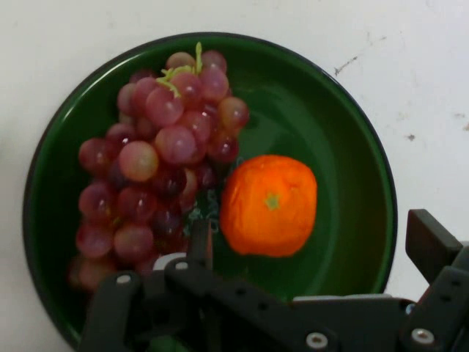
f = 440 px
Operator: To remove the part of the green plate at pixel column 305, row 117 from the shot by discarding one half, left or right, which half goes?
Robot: Right.
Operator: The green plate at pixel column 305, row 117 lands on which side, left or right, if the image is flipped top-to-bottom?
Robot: Right.
